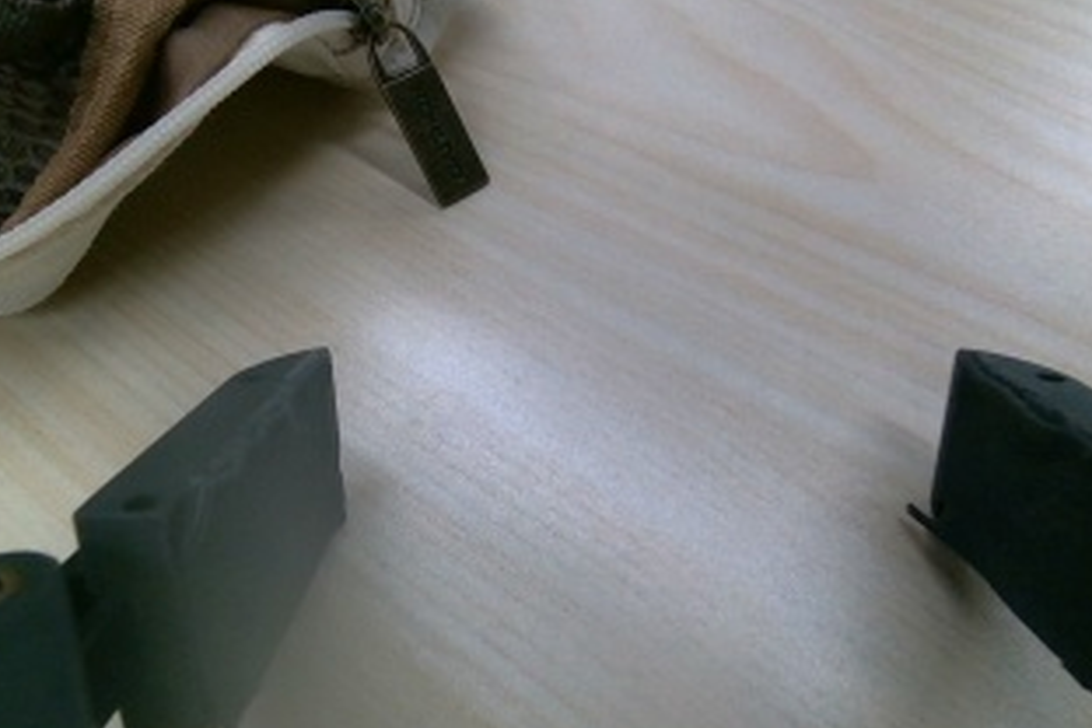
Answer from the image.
Okay, and how long is the zipper (metres)? Return JSON.
Answer: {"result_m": 0.034}
